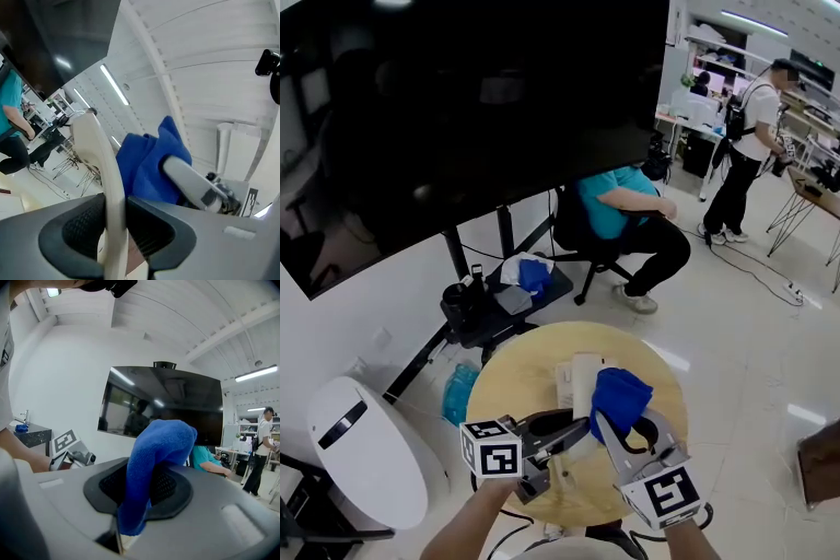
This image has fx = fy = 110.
What distance is the white handset at x=97, y=155 from the camera at?
A. 5.4 cm
B. 10.6 cm

B

From the white handset at x=97, y=155, how far is the spot at x=32, y=170?
A. 139.2 cm
B. 79.0 cm
C. 245.2 cm
D. 44.8 cm

C

Estimate how far the spot at x=215, y=152 lies from the spot at x=10, y=171 in the physical scene.
A. 374.9 cm
B. 175.1 cm

A

need distance the spot at x=150, y=170 to the spot at x=190, y=52
A. 113.2 cm
B. 61.3 cm
C. 209.1 cm
D. 386.1 cm

C

Along the optical axis, what's the offset from the spot at x=10, y=171 to the spot at x=215, y=152?
A. 128.6 cm
B. 209.8 cm
C. 342.0 cm
D. 78.9 cm

B

How far is the spot at x=154, y=146 from the spot at x=200, y=225?
A. 43.5 cm
B. 9.1 cm
C. 19.9 cm

B

distance from camera to the spot at x=150, y=170?
A. 6.8 cm
B. 12.7 cm
C. 23.5 cm

B

